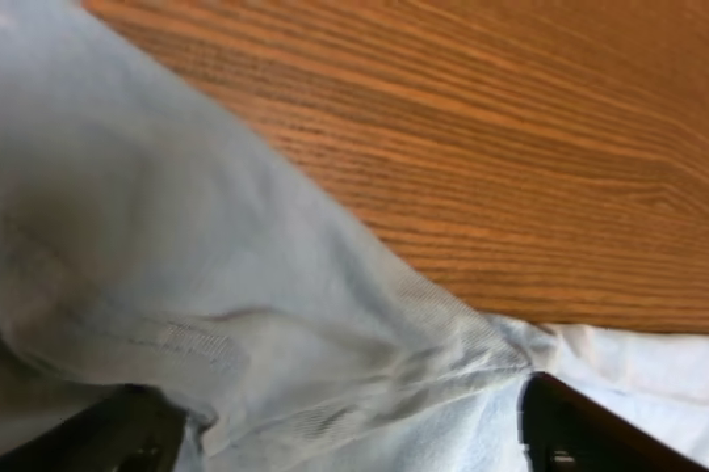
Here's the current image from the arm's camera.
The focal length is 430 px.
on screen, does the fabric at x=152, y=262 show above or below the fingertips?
above
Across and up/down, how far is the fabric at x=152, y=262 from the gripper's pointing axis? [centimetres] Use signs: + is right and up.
(-4.7, 2.3)
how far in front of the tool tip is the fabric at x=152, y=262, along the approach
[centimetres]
1.5
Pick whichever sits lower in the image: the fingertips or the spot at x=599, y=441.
the spot at x=599, y=441
